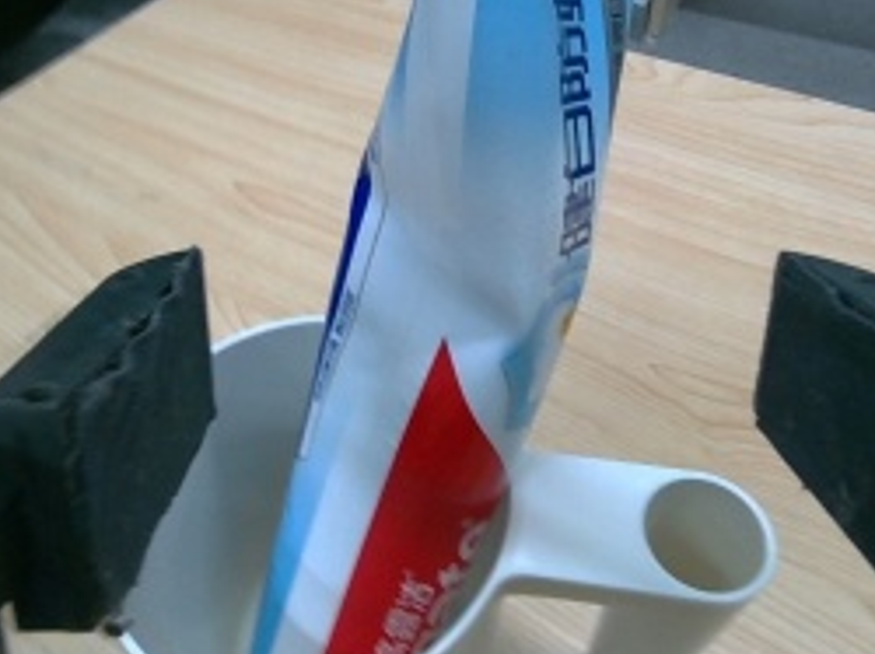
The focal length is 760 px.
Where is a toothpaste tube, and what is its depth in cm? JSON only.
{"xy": [463, 264], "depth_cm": 10.7}
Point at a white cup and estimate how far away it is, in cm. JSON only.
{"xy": [628, 536], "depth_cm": 12.4}
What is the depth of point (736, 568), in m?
0.126
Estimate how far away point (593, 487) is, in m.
0.131
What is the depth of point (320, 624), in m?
0.142
